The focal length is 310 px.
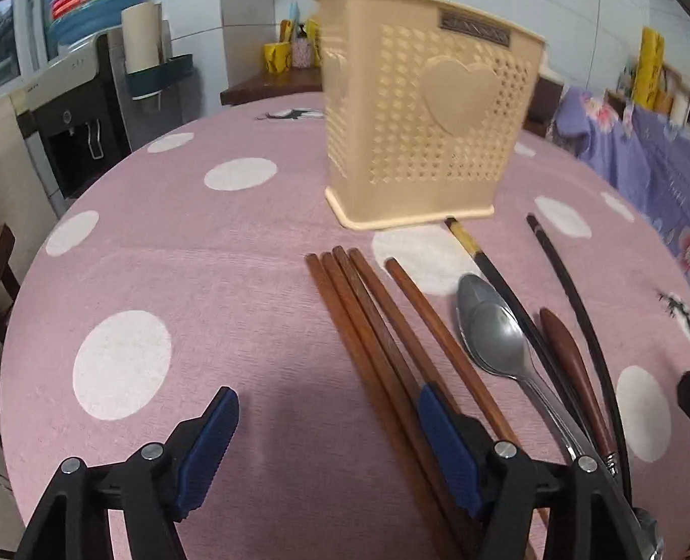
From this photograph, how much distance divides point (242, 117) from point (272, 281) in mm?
363

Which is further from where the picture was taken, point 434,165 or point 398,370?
point 434,165

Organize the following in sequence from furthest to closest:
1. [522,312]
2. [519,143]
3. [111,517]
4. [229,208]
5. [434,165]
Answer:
[519,143]
[229,208]
[434,165]
[522,312]
[111,517]

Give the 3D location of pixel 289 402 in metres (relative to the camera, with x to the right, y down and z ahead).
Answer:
(-0.024, 0.052, 0.124)

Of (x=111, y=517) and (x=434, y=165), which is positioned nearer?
(x=111, y=517)

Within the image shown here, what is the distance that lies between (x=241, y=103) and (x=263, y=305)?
682 millimetres

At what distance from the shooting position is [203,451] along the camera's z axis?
71 millimetres

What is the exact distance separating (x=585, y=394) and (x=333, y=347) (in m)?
0.138

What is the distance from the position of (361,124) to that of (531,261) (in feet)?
0.490

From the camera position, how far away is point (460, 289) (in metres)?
0.150

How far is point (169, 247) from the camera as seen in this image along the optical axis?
7.61 inches

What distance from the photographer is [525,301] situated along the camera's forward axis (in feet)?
0.557

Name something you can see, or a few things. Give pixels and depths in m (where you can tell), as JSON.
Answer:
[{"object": "metal spoon", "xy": [494, 334], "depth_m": 0.137}, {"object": "plain black chopstick", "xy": [575, 298], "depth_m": 0.170}, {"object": "cream perforated utensil holder", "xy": [428, 137], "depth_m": 0.170}, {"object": "gold-tipped black chopstick", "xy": [494, 273], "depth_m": 0.179}, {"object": "water dispenser", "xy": [75, 117]}, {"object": "wooden-handled utensil", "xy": [570, 354], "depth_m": 0.132}]

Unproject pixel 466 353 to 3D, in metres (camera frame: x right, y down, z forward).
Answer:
(0.061, 0.035, 0.143)

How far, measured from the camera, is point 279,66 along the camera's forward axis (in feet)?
2.605

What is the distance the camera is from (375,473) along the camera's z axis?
0.104 meters

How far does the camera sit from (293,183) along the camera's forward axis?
25.3cm

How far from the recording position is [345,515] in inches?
3.59
